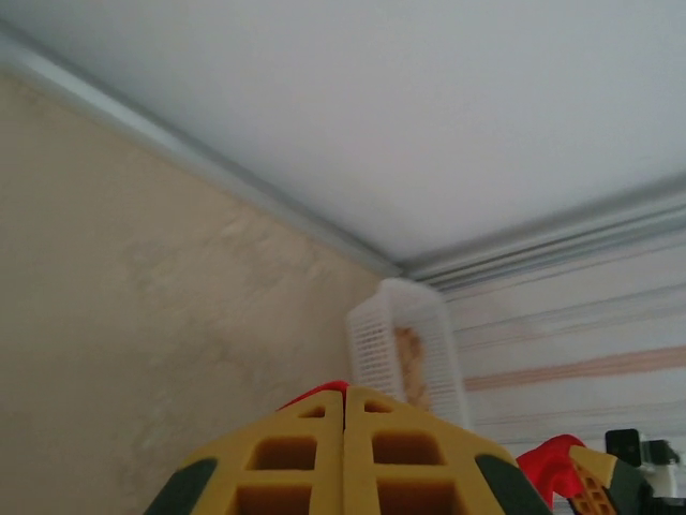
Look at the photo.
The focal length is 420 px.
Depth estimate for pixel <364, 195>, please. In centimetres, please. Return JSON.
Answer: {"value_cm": 80.9}
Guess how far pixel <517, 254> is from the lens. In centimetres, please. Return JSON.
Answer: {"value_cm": 91.9}
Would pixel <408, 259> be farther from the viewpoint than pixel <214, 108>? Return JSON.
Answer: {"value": true}
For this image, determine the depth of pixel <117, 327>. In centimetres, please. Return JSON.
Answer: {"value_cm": 41.7}
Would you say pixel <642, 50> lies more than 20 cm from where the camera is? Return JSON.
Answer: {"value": true}
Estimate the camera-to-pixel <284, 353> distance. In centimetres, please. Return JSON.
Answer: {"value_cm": 60.1}
